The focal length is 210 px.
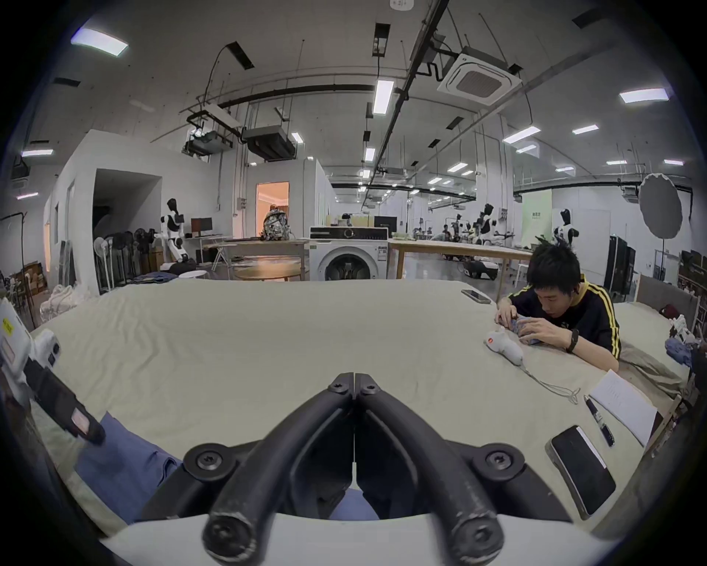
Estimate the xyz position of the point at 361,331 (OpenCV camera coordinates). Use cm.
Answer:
(2.3, 12.9, 55.3)

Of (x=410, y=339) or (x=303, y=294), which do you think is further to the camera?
(x=303, y=294)

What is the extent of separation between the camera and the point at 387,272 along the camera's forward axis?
1669 millimetres

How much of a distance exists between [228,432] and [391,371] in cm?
30.8

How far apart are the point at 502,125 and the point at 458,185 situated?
3176mm

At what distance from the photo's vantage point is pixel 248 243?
159.7 centimetres

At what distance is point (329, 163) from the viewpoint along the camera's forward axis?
767.4 centimetres

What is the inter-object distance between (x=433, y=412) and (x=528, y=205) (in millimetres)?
5695

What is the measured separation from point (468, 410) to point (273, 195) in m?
7.60

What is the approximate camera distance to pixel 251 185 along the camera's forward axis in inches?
230.78

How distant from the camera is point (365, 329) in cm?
55.8

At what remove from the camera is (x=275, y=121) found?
19.134 ft

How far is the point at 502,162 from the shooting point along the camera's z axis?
484.6cm

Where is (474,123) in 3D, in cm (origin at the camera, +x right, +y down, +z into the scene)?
(349.1, -457.2, 418.9)

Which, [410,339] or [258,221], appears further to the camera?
[258,221]

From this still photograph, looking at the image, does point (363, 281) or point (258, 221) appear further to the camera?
point (258, 221)

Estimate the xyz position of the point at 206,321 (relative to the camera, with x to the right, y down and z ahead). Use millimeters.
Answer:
(-455, 118, 541)

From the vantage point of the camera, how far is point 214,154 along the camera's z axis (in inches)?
188.73

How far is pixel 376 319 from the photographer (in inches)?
24.59

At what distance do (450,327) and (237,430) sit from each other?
0.58 metres

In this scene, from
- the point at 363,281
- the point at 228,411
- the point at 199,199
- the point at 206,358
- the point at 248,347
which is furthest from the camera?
the point at 199,199

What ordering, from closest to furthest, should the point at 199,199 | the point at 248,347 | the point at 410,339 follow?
the point at 248,347 < the point at 410,339 < the point at 199,199

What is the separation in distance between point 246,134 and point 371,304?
5.95 metres
